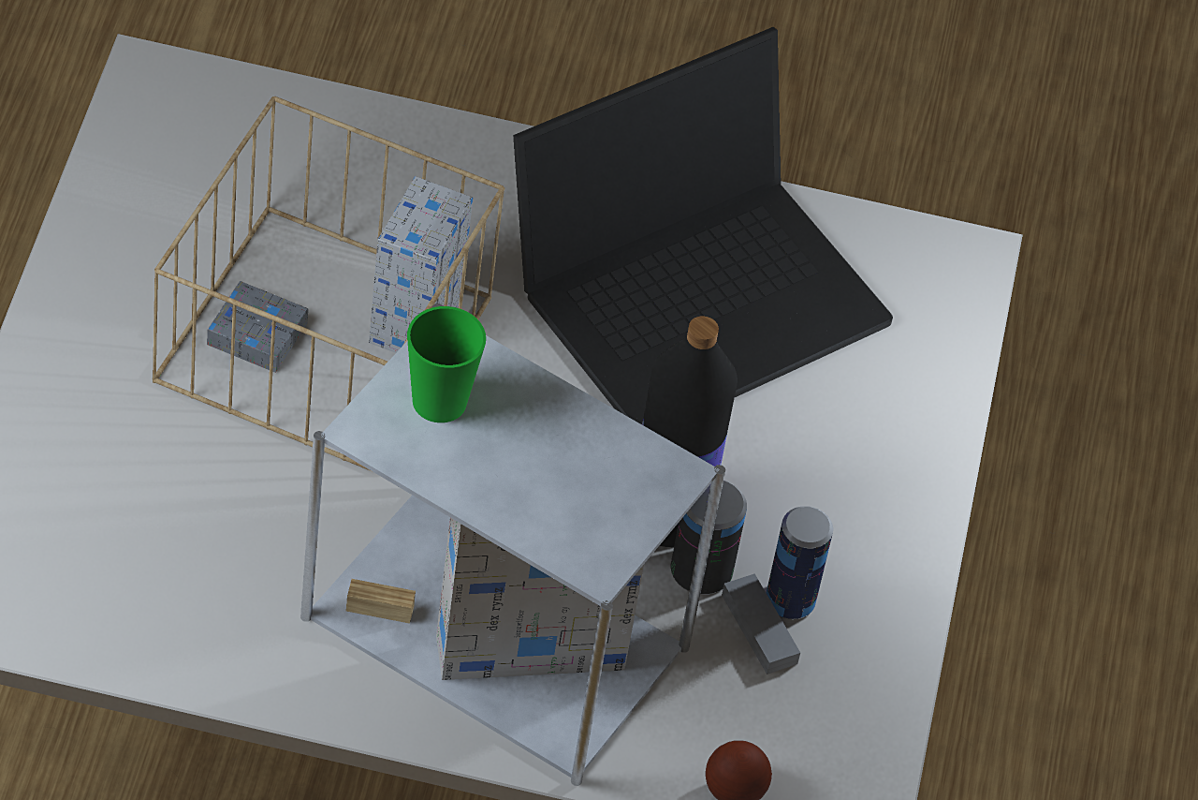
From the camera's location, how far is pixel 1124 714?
207.27 inches

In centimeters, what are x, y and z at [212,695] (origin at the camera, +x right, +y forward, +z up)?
(-39.0, 405.8, -29.8)

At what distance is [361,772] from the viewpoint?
16.702 feet

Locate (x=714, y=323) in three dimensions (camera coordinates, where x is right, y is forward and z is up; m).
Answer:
(0.116, 4.021, 0.076)

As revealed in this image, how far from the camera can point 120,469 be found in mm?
4222

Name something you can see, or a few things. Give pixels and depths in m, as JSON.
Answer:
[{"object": "box", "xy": [417, 259], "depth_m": 4.225}, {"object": "block", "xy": [761, 624], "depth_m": 4.155}]

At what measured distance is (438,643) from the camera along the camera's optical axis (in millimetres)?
4103

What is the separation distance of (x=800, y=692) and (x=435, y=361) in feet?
1.773

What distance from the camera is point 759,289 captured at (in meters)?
4.448

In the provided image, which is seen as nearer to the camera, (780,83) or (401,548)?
(401,548)

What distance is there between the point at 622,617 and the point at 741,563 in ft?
0.748

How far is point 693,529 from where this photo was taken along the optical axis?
13.503 ft

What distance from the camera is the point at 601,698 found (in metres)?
4.094

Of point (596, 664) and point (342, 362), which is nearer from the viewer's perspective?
point (596, 664)

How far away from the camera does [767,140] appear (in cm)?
450.2

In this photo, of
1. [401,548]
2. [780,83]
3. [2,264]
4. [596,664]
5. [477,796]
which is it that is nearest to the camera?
[596,664]

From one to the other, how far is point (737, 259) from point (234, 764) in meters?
1.061

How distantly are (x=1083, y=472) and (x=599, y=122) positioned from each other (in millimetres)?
1404
